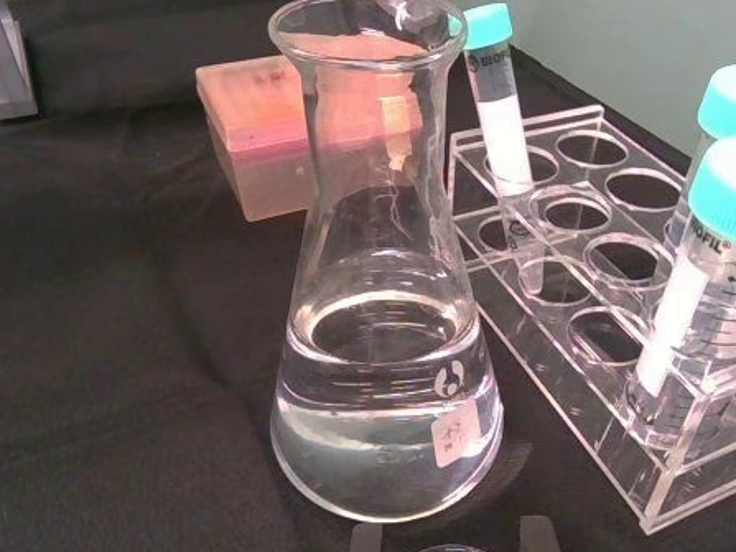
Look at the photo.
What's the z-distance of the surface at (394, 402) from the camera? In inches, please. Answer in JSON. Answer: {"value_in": 7.5}
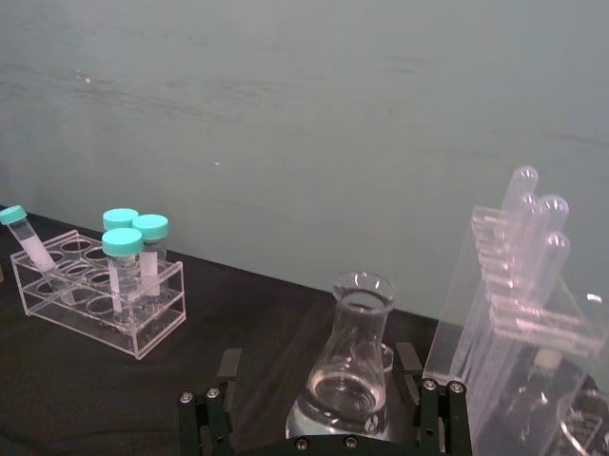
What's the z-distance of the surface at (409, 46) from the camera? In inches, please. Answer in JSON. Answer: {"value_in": 23.5}
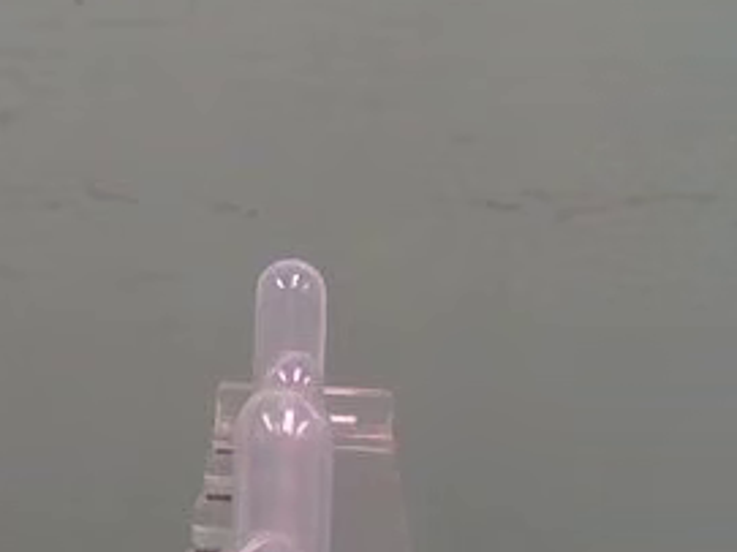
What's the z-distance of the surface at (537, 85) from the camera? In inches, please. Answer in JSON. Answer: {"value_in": 23.3}
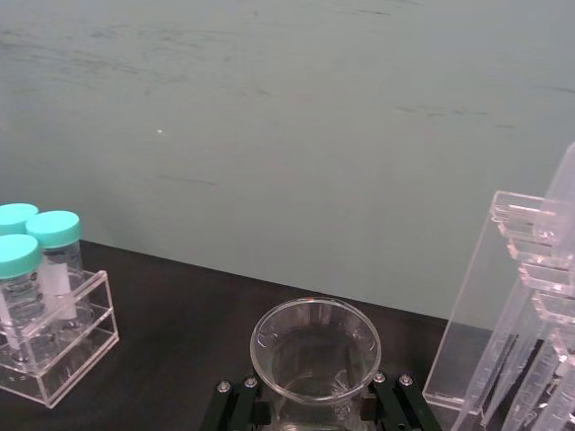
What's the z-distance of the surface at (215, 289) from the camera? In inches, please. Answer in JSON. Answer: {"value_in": 16.4}
